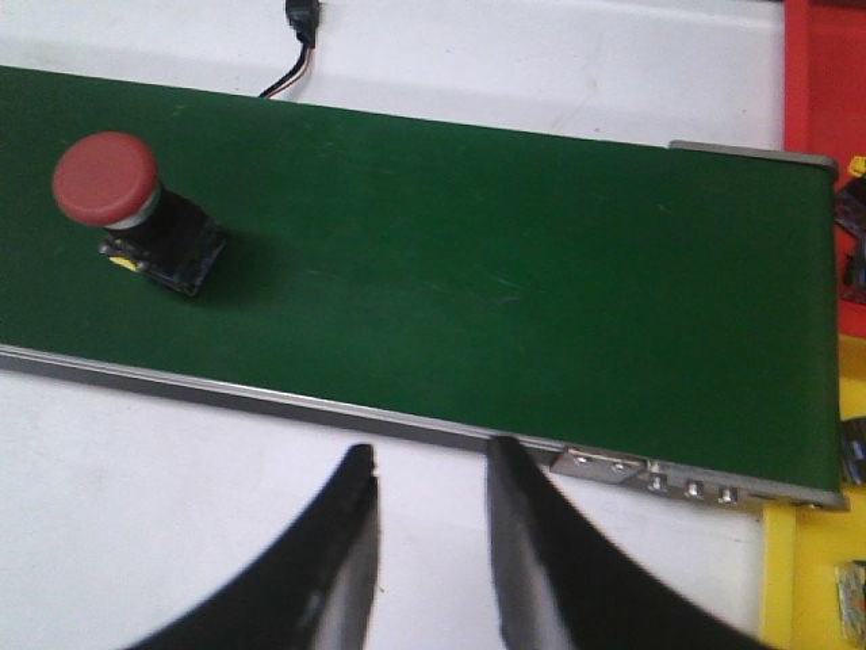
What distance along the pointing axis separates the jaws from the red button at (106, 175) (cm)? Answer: 14.5
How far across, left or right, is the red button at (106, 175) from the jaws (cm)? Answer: 11.8 to the left
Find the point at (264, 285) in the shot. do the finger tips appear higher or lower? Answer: lower
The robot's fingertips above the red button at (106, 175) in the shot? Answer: no
